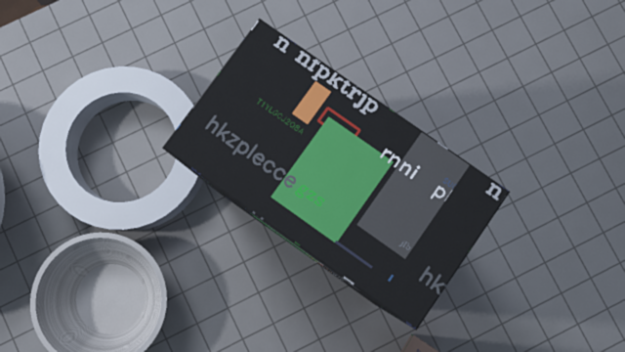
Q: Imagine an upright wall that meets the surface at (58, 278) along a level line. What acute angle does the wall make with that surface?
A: 33°
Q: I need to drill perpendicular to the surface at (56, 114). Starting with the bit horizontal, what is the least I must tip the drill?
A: 90°
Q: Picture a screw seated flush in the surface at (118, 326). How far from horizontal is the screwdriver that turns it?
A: 89°
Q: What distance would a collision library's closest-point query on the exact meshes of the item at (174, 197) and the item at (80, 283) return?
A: 4 mm
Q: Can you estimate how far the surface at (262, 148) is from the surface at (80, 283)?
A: 239 mm
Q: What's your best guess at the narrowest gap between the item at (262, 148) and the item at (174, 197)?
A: 14 mm
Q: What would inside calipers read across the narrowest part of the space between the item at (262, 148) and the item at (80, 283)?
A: 59 mm
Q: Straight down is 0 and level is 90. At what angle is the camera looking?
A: 7°
